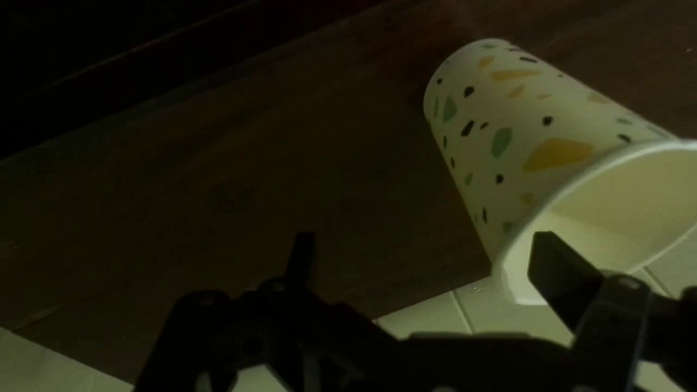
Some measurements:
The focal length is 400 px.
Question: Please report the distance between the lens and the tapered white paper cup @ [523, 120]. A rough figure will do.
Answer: Maybe 15 centimetres.

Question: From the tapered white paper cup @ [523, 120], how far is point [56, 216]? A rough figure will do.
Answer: I get 23 centimetres.

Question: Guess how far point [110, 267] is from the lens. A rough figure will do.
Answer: Depth: 25 centimetres.

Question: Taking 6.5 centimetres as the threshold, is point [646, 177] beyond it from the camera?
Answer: Yes.

